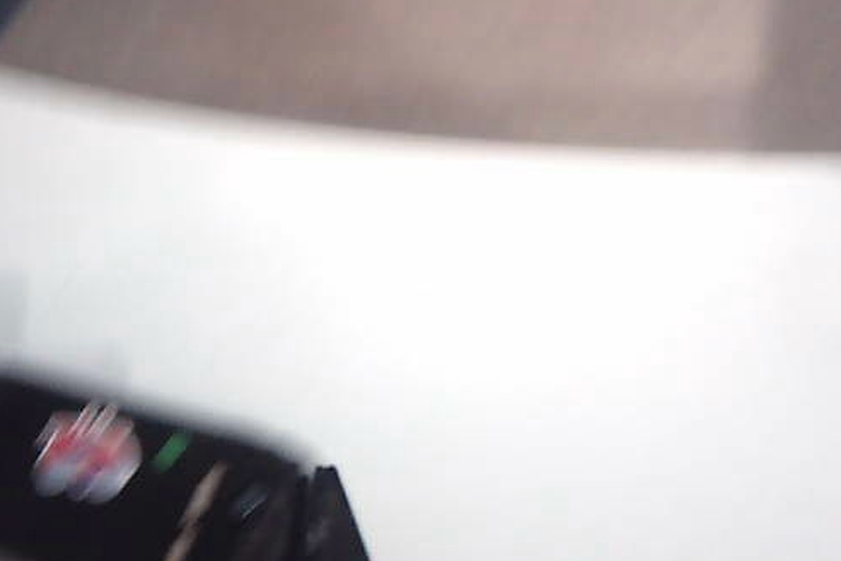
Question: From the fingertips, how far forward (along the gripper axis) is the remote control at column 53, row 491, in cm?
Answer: Approximately 15.8 cm

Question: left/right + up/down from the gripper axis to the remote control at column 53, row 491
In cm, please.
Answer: Left: 13.9 cm and down: 20.5 cm

